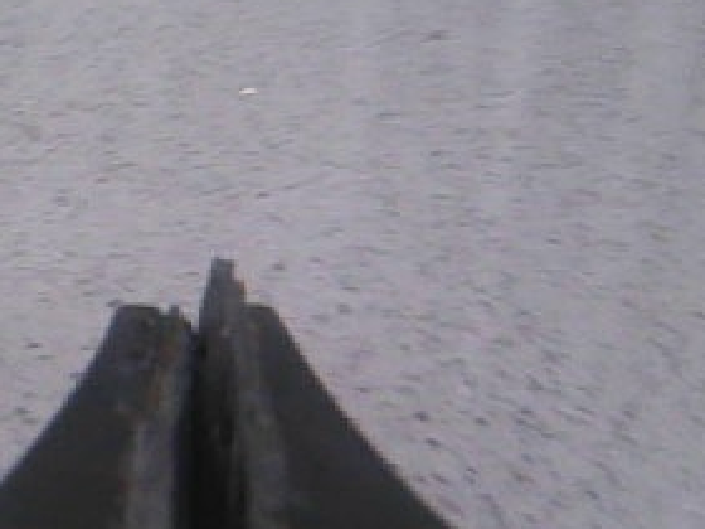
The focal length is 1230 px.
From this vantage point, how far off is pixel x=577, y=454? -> Judging by eye, pixel x=577, y=454 is 24.7 cm from the camera.
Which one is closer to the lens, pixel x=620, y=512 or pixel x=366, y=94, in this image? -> Between pixel x=366, y=94 and pixel x=620, y=512, the nearer to the camera turns out to be pixel x=620, y=512.
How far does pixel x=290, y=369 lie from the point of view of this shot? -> The distance between the lens and pixel x=290, y=369 is 10.7 cm.
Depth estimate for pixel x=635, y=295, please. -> Pixel x=635, y=295 is at a depth of 29.8 cm.
